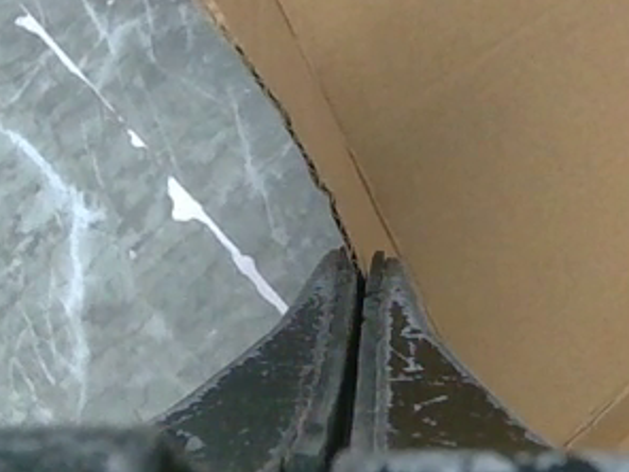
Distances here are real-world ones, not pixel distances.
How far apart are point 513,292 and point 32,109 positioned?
241 mm

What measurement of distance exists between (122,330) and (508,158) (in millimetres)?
176

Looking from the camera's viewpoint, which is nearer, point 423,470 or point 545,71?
point 423,470

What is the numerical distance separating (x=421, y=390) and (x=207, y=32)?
323 mm

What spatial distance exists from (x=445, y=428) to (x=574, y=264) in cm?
15.0

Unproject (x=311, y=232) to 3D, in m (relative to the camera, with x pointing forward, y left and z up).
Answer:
(0.342, 0.000, 0.002)

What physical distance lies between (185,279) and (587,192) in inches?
6.59

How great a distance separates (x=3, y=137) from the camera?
0.377 meters

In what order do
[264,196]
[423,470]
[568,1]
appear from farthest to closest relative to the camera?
1. [264,196]
2. [568,1]
3. [423,470]

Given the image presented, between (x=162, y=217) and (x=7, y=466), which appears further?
(x=162, y=217)

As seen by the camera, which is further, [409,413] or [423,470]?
[409,413]

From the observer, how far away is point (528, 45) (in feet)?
0.645

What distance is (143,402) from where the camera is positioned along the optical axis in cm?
31.8

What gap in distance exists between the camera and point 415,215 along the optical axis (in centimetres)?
19.5

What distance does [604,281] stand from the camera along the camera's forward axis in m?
0.226

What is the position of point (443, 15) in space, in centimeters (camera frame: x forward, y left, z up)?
(18.6, -2.7, 4.6)

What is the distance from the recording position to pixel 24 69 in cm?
39.1

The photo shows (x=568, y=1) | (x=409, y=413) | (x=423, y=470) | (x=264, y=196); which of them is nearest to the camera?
(x=423, y=470)

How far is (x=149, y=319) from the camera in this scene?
33.2 cm

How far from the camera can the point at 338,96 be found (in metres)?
0.181

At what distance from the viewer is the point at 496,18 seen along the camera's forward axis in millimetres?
192

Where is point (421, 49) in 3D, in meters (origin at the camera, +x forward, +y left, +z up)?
(0.186, -0.022, 0.038)

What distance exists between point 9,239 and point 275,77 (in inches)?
8.82
